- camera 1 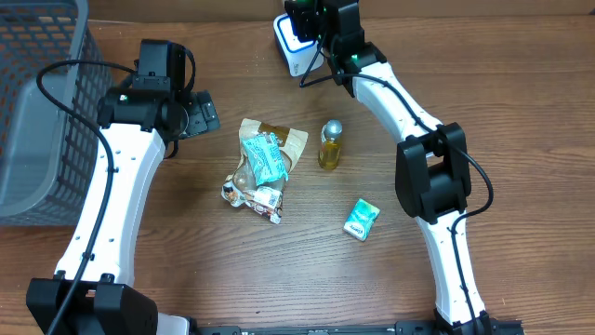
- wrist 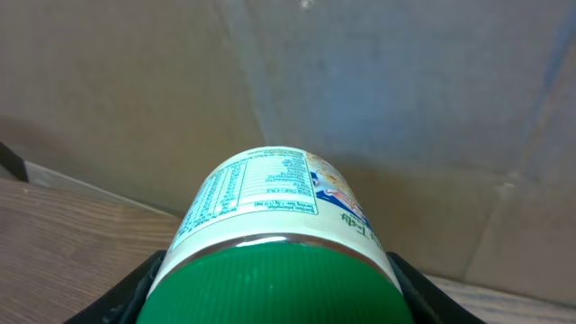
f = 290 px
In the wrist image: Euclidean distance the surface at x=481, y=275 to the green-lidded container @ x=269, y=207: 0.233 metres
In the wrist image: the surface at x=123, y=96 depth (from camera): 0.238 metres
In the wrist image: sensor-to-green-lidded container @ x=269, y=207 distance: 0.074 metres
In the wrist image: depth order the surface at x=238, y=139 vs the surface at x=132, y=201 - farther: the surface at x=132, y=201
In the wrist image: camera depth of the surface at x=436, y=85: 0.136 metres
